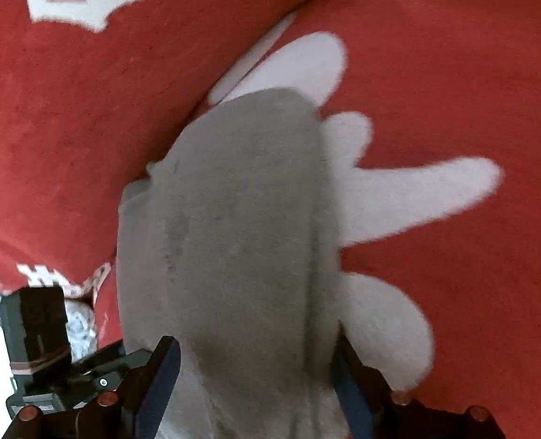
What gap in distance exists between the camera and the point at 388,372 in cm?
9.1

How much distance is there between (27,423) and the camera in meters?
0.046

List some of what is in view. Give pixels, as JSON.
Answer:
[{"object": "red cover", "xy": [470, 89]}]

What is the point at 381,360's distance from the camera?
9.4 cm

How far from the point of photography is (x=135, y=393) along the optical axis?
7.1 centimetres

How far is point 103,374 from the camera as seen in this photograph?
0.521 ft

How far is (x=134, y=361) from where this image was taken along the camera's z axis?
0.162 m

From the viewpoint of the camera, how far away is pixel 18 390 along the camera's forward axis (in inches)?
5.25
